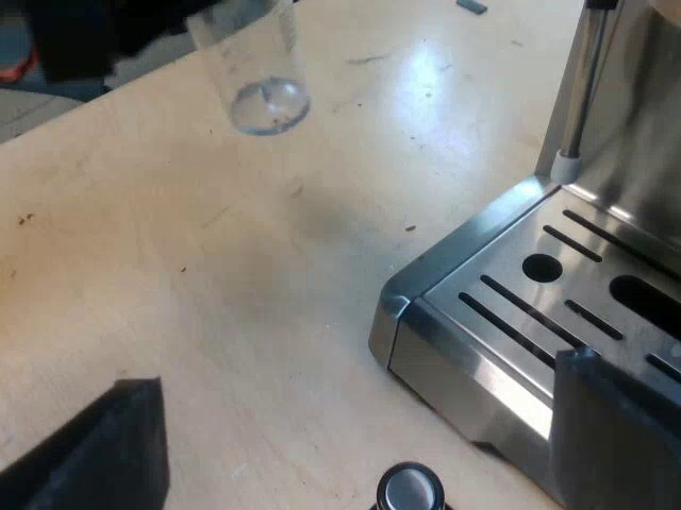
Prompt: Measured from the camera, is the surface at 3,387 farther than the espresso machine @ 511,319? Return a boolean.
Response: true

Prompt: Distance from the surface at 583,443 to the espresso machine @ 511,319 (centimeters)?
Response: 20.5 centimeters

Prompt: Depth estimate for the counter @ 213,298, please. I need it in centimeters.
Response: 39.8 centimeters

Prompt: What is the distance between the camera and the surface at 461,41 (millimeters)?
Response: 565 millimeters

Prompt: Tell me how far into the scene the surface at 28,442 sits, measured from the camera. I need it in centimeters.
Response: 34.4 centimeters

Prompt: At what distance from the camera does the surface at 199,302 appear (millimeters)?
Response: 397 millimeters

